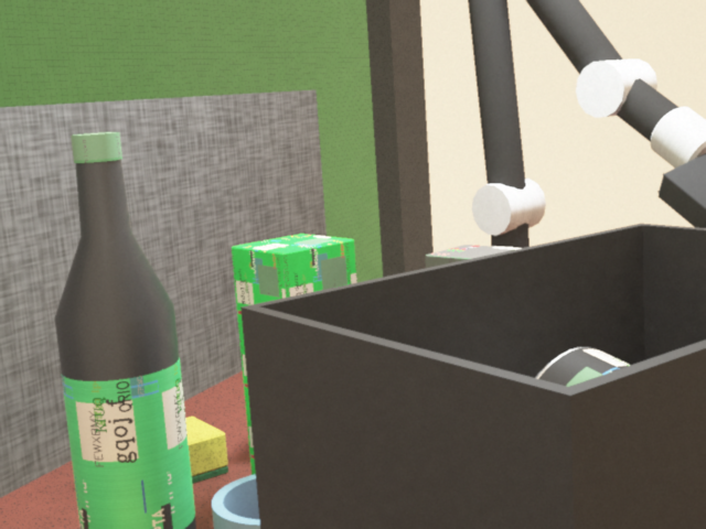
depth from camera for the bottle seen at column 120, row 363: about 601 millimeters
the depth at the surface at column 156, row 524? about 623 millimeters
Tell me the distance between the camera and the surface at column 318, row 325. about 409 millimeters
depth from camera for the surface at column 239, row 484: about 688 millimeters
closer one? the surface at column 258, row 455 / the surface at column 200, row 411 the surface at column 258, row 455
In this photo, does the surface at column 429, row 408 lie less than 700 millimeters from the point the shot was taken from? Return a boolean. true
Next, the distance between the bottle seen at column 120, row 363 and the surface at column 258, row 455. about 170 millimeters
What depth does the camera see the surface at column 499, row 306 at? about 551 millimeters
